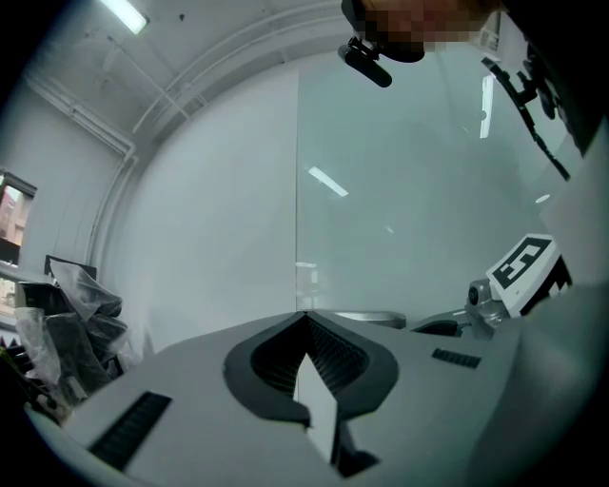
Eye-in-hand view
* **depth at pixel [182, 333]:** 44 centimeters.
